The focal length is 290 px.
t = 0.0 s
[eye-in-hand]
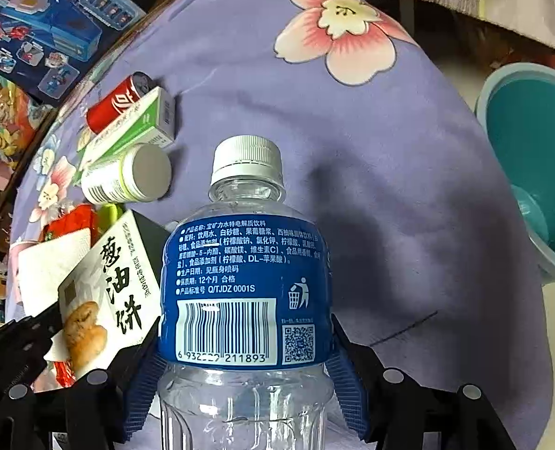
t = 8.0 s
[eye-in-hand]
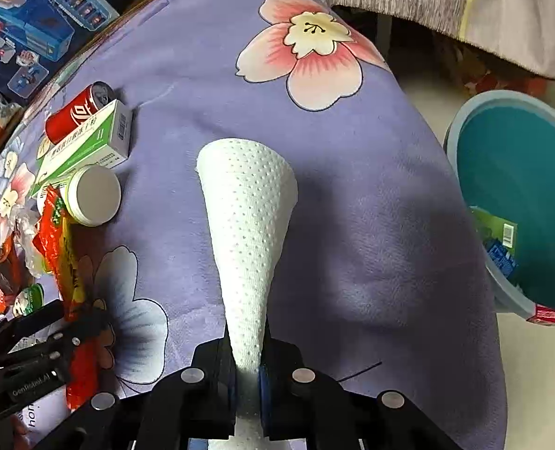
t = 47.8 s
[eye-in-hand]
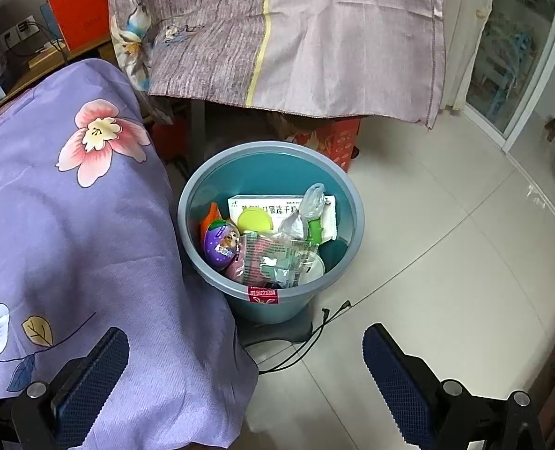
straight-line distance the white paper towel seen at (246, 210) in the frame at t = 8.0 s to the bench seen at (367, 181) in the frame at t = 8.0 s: 9.1 cm
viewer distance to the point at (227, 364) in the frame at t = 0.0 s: 7.0 cm
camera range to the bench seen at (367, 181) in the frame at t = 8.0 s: 15.9 cm
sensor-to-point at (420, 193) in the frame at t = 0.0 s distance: 14.8 cm
